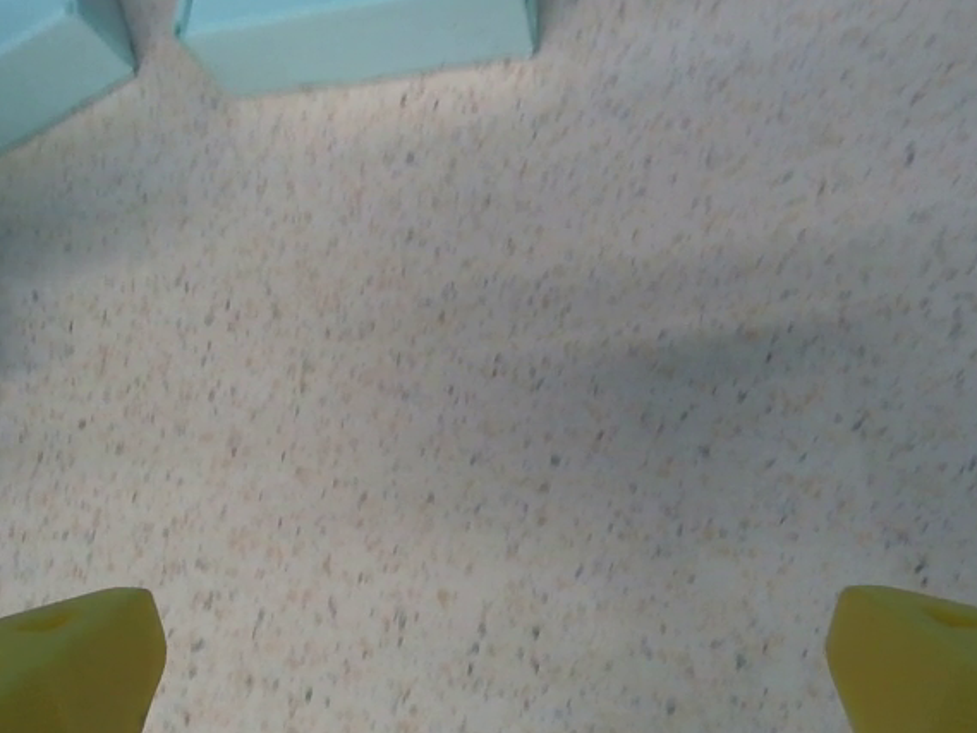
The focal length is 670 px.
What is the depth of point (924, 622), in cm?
7.7
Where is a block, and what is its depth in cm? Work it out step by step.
Location: (272, 23)
Edge pixels: (175, 24), (536, 24)
Span in pixels = 536 - 175 = 361 px
True span ≈ 15.3 cm
Depth = focal length * true span / span in pixels = 670 * 15.3 / 361 = 28.4 cm
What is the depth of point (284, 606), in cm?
24.3
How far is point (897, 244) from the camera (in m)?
0.232
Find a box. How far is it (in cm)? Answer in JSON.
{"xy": [28, 30], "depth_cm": 30.5}
